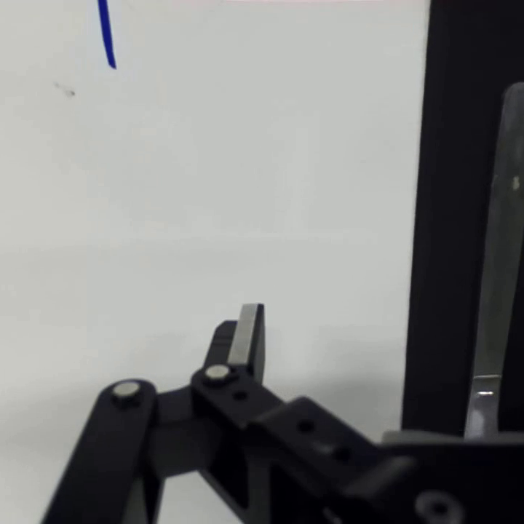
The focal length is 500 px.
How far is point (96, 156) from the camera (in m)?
0.17
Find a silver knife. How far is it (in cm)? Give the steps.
Position in the image: (505, 239)
Opposite edges: (483, 259), (519, 263)
Size in the image = √((519 − 483)² + (263 − 259)²) = 36 px
True size ≈ 1.4 cm
Distance from the camera = focal length × true size / size in the image = 500 × 1.4 / 36 = 19.4 cm
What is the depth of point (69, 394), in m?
0.19
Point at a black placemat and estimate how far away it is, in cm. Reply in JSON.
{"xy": [449, 145], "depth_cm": 17.7}
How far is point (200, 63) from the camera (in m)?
0.16
